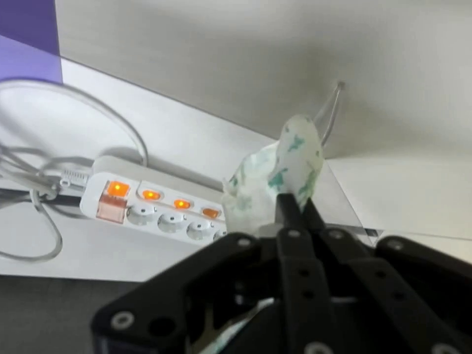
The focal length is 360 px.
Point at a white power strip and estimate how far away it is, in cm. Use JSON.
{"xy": [135, 197], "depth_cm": 45.2}
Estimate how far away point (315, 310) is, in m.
0.082
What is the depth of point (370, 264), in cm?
10.3
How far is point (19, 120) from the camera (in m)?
0.415
